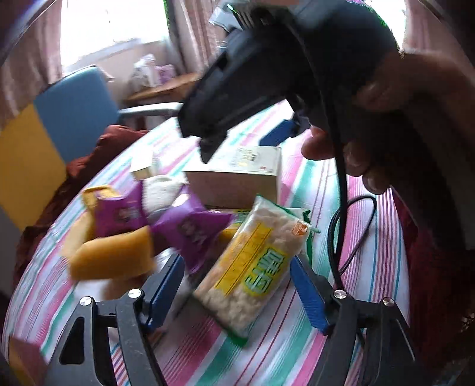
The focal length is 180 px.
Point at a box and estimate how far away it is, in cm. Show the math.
Location: (236, 175)
Edges: (186, 177), (280, 177)
Size in the image = 280 - 186 = 94 px
True size ≈ 9.6 cm
Depth = focal length * true size / size in the image = 180 * 9.6 / 94 = 18.4 cm
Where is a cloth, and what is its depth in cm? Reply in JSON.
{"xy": [116, 138], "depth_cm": 35.9}
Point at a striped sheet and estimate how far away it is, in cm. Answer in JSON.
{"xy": [282, 350], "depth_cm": 10.4}
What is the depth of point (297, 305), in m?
0.13
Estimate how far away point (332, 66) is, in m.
0.05
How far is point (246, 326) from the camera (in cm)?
11.5
